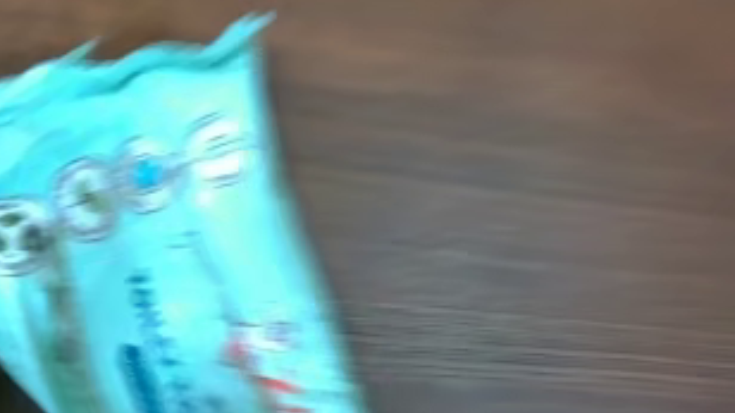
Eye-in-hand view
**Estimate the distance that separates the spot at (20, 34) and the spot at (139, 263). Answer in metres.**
around 0.056 metres

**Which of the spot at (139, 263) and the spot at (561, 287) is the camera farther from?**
the spot at (561, 287)

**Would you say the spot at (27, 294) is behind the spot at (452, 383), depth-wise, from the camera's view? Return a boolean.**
false

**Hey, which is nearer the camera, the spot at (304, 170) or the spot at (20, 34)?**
the spot at (20, 34)

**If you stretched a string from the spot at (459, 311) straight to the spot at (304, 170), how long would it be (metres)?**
around 0.057 metres

